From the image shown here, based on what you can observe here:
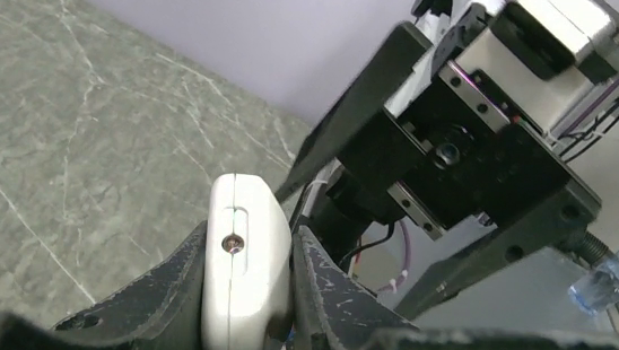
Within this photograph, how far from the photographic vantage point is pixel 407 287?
643 mm

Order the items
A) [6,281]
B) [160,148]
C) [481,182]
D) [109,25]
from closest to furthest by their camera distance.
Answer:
[481,182], [6,281], [160,148], [109,25]

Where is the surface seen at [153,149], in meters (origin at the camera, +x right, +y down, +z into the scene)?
(-0.201, -0.033, 0.612)

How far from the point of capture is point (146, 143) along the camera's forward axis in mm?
616

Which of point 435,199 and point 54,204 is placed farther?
point 54,204

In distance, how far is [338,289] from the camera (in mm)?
95

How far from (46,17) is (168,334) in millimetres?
794

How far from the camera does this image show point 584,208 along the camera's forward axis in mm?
238

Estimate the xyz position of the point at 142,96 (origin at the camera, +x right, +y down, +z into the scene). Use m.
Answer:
(-0.239, -0.113, 0.685)

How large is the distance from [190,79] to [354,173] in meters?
0.531

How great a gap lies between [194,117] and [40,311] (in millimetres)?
371

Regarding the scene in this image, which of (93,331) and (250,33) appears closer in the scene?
(93,331)

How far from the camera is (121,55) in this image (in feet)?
2.413

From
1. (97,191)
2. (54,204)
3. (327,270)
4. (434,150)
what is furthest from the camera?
(97,191)

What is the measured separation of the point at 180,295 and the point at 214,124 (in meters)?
0.645

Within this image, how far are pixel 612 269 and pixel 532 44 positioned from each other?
0.703m

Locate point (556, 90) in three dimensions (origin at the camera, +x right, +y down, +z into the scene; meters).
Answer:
(0.123, -0.042, 0.251)

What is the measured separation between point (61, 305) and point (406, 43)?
0.359 m

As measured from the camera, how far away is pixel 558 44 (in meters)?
0.221

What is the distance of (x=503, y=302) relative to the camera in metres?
0.725

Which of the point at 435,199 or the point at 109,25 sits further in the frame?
the point at 109,25

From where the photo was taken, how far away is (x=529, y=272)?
819 mm

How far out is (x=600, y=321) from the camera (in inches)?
31.80
